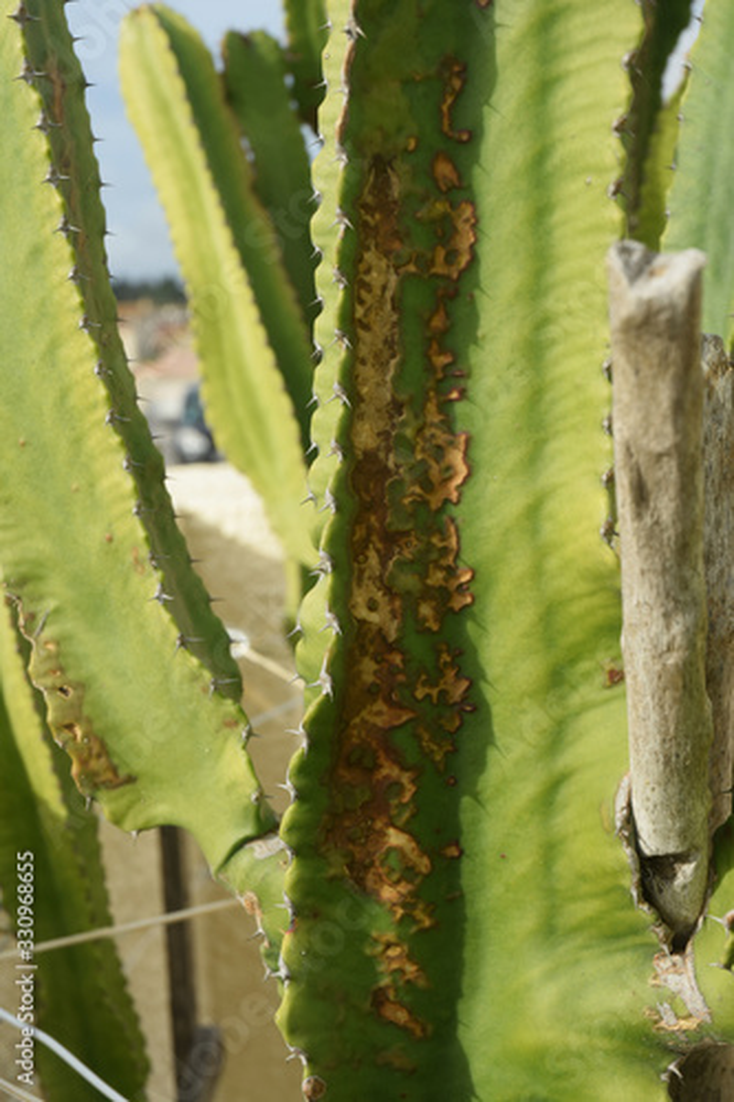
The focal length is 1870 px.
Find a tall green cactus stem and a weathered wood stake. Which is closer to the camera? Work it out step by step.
Tall green cactus stem: at (223, 261), depth ≈ 88.2 cm
Weathered wood stake: at (662, 567), depth ≈ 42.3 cm
Comparison: 42.3 < 88.2
Answer: weathered wood stake
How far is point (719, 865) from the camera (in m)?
0.481
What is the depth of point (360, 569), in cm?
49.8
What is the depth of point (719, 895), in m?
0.477
